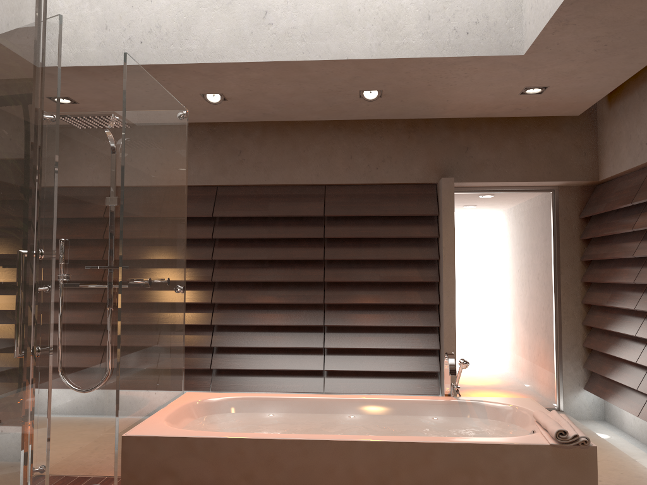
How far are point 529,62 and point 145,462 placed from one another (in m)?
3.06

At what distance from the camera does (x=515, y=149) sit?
15.9 feet

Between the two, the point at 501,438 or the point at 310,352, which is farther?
the point at 310,352

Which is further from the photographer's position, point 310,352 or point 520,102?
point 310,352

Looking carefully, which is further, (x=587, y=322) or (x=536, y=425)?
(x=587, y=322)

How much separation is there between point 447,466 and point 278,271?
2.80 metres

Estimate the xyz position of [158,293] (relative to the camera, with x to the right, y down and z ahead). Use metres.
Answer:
(-0.86, 0.27, 2.91)

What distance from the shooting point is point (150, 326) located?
2.80 metres

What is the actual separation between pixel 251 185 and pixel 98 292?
1996 millimetres

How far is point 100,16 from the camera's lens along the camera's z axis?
351cm

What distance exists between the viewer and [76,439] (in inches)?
132

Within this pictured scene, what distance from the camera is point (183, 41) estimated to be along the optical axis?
347 centimetres

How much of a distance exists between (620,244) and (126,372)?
12.2ft

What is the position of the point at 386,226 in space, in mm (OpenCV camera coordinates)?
(551, -140, 4858)

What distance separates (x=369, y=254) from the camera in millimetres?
4822

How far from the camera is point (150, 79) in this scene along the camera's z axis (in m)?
2.81

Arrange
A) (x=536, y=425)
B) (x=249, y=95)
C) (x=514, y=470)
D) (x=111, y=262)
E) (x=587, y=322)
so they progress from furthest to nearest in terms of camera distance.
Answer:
(x=587, y=322) > (x=249, y=95) > (x=111, y=262) > (x=536, y=425) > (x=514, y=470)

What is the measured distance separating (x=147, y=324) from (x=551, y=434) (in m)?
1.91

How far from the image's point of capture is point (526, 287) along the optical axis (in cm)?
505

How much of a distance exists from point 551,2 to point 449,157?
2.10 m

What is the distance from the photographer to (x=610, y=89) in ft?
12.9

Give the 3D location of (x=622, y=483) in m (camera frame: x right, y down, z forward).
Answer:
(1.72, 1.39, 3.23)

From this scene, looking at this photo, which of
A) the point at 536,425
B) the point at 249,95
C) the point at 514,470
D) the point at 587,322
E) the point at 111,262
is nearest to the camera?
the point at 514,470
